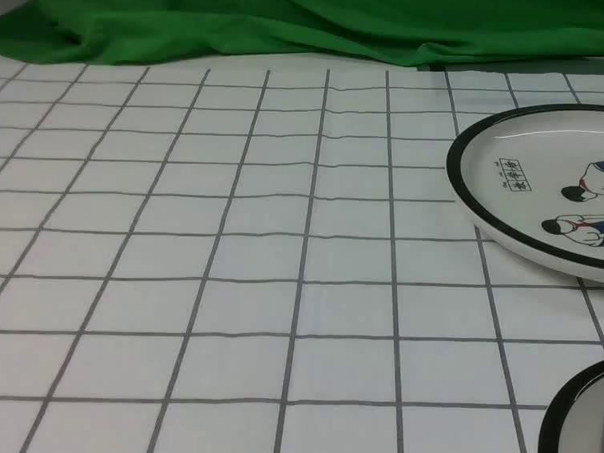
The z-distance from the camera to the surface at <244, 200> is 42.7 cm.
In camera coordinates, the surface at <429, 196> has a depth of 42.5 cm.
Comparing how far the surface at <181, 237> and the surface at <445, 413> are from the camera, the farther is the surface at <181, 237>.
